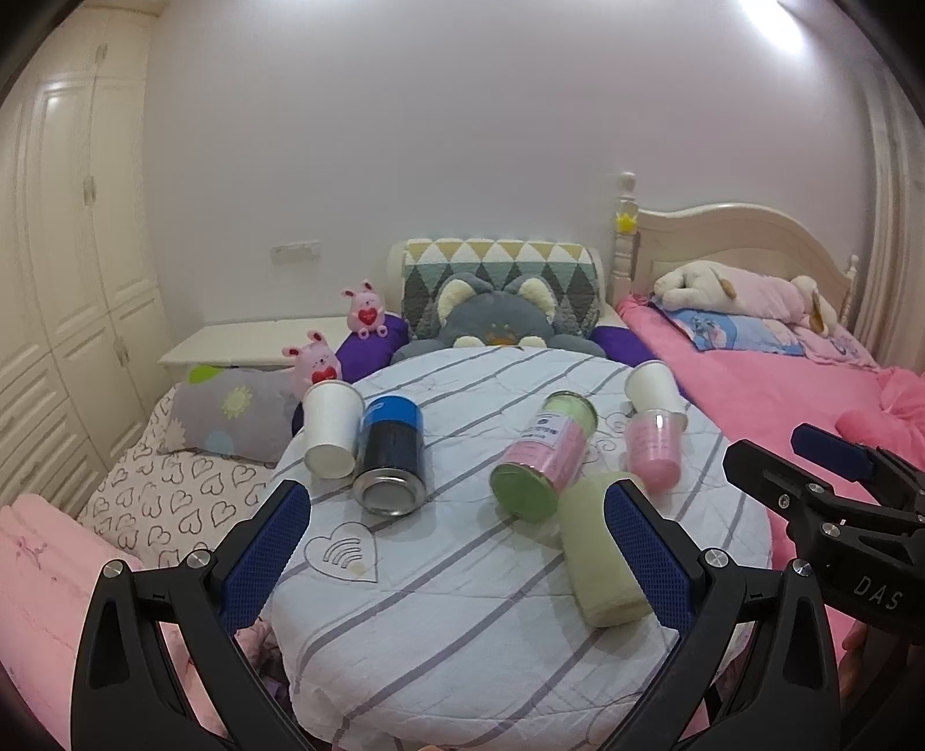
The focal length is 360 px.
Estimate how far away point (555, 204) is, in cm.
116.0
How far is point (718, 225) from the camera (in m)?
1.063
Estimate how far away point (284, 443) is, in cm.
94.0
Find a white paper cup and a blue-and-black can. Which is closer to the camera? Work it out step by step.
White paper cup: at (332, 405), depth: about 35.8 cm
Blue-and-black can: at (390, 468), depth: about 28.4 cm
Depths: 28.4 < 35.8
Closer to the camera: blue-and-black can
